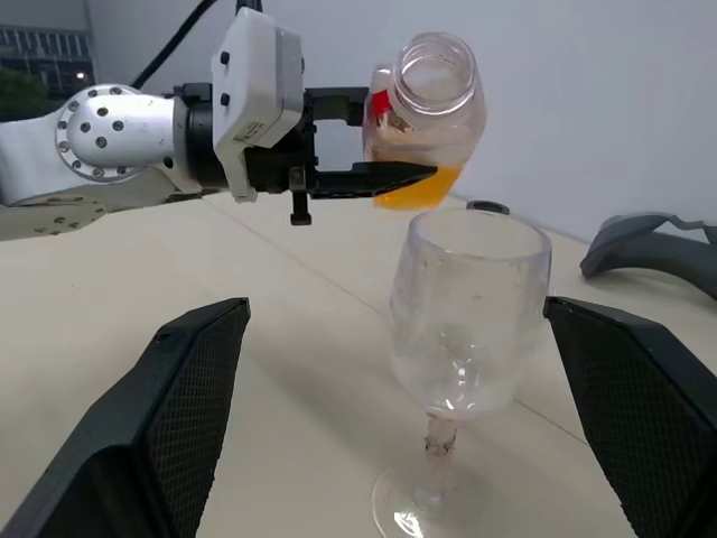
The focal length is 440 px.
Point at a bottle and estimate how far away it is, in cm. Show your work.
Pixel: (424, 118)
Edges: (364, 121), (484, 121)
Span in pixels = 484 - 364 = 120 px
True span: about 6.3 cm
Distance from the camera = focal length * true span / span in pixels = 440 * 6.3 / 120 = 23.1 cm
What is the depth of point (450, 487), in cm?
26.7
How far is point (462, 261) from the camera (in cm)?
17.0
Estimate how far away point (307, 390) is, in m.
0.335
